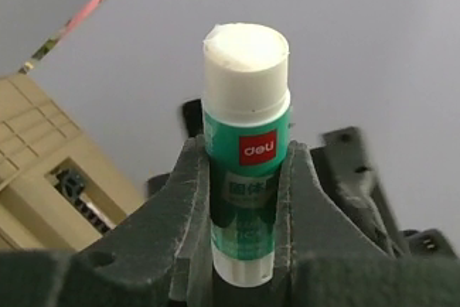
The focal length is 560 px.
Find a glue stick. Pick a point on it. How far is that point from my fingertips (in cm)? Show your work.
Where the fingertips would meet: pixel (252, 155), depth ≈ 14.9 cm
Glue stick: pixel (246, 102), depth ≈ 11.4 cm
Forward = object depth - fingertip depth = 11.4 - 14.9 = -3.5 cm
Right of the fingertips ≈ 0.0 cm
Down from the fingertips ≈ -1.5 cm
Distance = sqrt(forward^2 + right^2 + down^2) = sqrt((-3.5)^2 + 0.0^2 + (-1.5)^2) = 3.8 cm
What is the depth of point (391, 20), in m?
0.804
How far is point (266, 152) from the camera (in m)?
0.124
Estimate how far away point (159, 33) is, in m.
0.881
